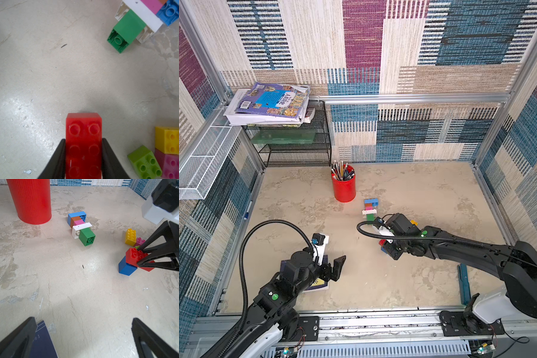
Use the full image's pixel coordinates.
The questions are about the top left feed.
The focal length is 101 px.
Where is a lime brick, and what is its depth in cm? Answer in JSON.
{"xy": [144, 163], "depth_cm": 14.3}
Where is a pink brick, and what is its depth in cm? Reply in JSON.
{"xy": [171, 165], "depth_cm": 14.1}
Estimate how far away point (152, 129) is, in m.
0.167
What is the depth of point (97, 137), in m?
0.088
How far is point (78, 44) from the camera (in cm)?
16.7
